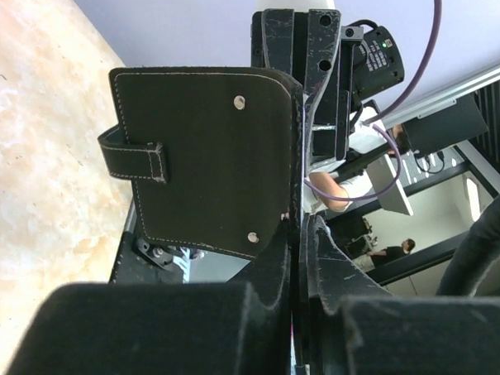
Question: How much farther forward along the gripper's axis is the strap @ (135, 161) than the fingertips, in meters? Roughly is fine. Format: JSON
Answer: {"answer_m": 0.03}

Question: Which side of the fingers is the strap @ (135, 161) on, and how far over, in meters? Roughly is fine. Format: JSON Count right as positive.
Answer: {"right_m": -0.08}

